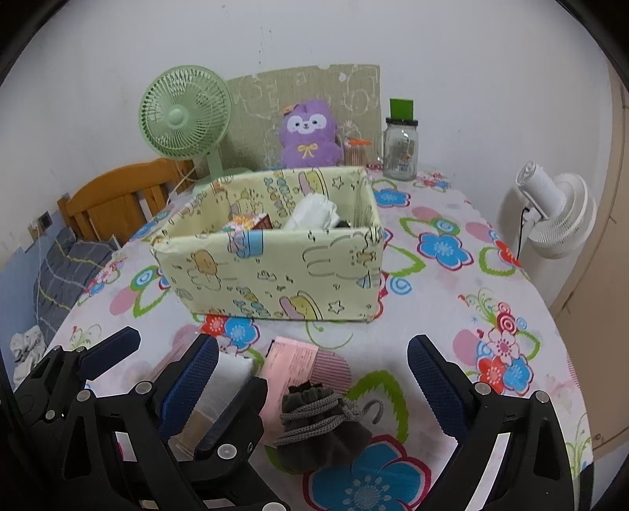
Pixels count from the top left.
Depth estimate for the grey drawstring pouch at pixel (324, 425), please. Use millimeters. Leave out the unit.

114

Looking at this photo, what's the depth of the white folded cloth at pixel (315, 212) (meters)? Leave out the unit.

0.242

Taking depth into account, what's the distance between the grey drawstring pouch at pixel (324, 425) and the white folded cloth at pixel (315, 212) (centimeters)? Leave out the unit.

19.2

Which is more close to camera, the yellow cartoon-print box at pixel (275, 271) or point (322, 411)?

point (322, 411)

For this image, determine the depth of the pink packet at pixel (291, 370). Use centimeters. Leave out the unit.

17.8

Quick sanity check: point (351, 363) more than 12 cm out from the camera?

yes

